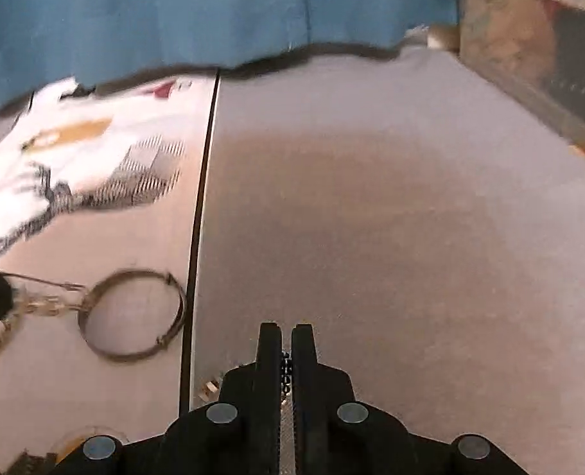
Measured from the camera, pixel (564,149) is 307 millimetres away.
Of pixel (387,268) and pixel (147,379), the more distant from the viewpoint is pixel (387,268).
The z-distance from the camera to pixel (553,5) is 282 millimetres.
